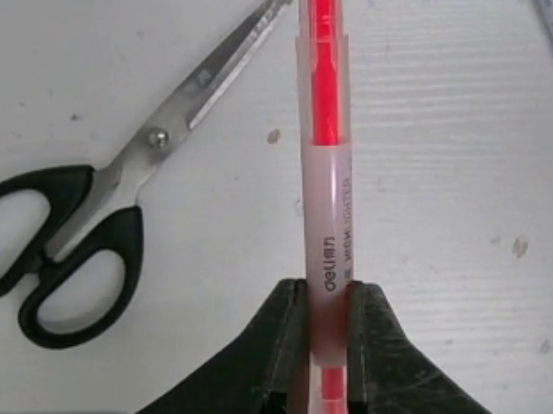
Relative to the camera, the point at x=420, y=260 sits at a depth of 272 mm.
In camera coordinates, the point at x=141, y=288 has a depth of 270 mm.
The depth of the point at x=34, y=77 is 254 mm.
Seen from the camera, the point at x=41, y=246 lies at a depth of 259 mm.
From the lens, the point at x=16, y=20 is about 251 mm away.
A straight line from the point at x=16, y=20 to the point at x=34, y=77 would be 20 mm long.
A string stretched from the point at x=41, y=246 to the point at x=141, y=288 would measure 38 mm.
